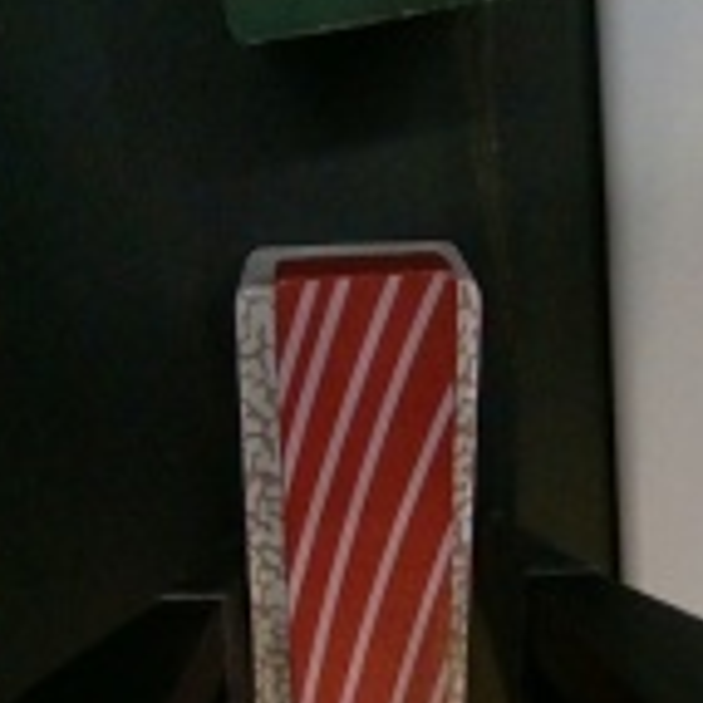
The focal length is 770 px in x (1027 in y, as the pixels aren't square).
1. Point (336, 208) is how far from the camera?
It's about 139 millimetres away.
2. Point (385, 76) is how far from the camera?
It's about 135 millimetres away.
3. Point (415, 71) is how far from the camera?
It's about 135 millimetres away.
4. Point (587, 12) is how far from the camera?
It's about 135 millimetres away.
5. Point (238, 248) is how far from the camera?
It's about 140 millimetres away.
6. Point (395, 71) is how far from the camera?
It's about 135 millimetres away.
